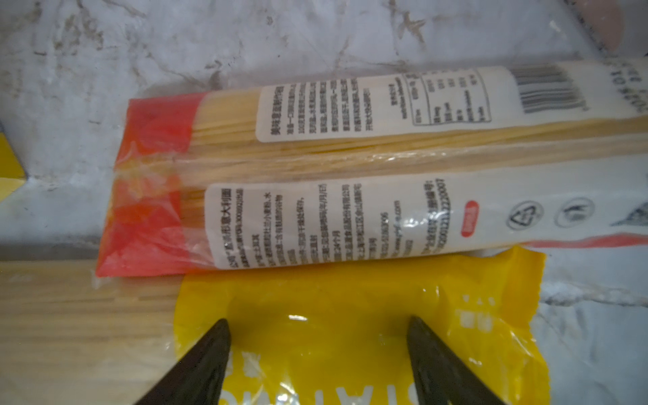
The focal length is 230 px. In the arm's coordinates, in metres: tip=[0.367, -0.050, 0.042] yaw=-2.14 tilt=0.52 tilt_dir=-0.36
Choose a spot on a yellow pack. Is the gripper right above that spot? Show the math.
Yellow pack: pixel (318, 321)
Where the gripper would land: (316, 330)
Offset right in the image ~ 0.002 m
Offset up in the image ~ 0.005 m
Image right, in the arm's axes = (cos(yaw), sin(yaw)) = (cos(-2.14), sin(-2.14)) = (-0.539, -0.842)
Image up, in the arm's axes = (-sin(yaw), cos(yaw)) = (0.842, -0.539)
Move = offset right * image right + offset up * image up = 0.002 * (-0.539, -0.842) + 0.005 * (0.842, -0.539) = (0.003, -0.004) m
New position = tip + move = (0.367, -0.050) + (0.003, -0.004) = (0.370, -0.054) m
Distance to move = sqrt(0.003**2 + (-0.004)**2) = 0.005 m
Lined up (within 0.02 m)? 0.005 < 0.02, so yes
